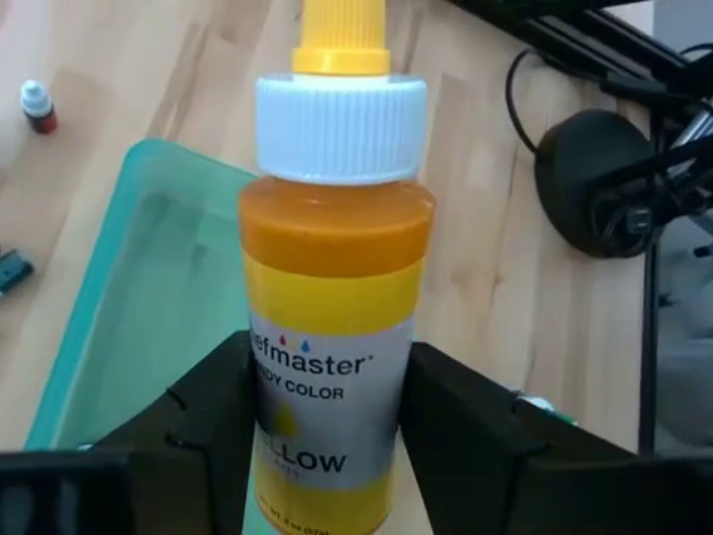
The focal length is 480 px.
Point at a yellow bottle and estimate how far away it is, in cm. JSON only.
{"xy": [334, 214], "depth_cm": 7.1}
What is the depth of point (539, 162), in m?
0.472
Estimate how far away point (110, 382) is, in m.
0.318
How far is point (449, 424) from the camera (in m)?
0.077
